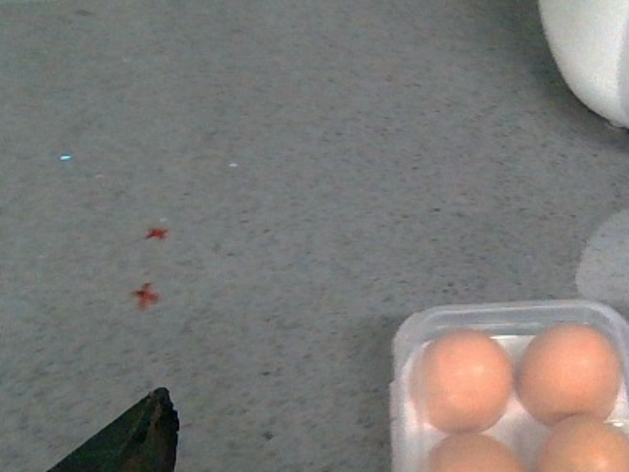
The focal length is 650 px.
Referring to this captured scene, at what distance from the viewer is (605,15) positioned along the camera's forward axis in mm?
361

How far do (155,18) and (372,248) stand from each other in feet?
1.049

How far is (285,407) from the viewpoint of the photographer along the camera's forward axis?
30.6cm

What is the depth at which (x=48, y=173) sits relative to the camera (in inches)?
17.40

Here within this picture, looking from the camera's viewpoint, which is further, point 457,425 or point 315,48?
point 315,48

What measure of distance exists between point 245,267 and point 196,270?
0.090 feet

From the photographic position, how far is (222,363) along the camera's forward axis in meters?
0.326

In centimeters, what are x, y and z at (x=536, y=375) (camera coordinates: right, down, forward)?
(8.8, 5.5, 24.8)

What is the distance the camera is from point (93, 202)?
1.370 ft

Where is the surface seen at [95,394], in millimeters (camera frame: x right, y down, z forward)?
(-106, 78, 323)

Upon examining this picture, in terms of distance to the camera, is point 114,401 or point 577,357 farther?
point 114,401

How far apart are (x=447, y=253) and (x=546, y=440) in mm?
146

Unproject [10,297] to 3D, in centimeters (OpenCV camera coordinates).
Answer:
(-16.6, 3.4, 37.2)

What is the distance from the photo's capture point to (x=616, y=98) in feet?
1.238

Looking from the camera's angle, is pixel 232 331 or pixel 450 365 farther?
pixel 232 331

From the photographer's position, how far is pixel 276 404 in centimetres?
30.8

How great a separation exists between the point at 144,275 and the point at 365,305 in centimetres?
12.6

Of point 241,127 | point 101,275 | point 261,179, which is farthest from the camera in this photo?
point 241,127

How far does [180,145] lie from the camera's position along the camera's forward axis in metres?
0.449

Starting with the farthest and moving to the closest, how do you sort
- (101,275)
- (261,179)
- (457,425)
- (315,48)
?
(315,48) → (261,179) → (101,275) → (457,425)

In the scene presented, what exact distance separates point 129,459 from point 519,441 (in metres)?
0.191

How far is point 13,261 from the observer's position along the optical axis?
390mm

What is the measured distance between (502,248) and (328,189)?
0.113 meters
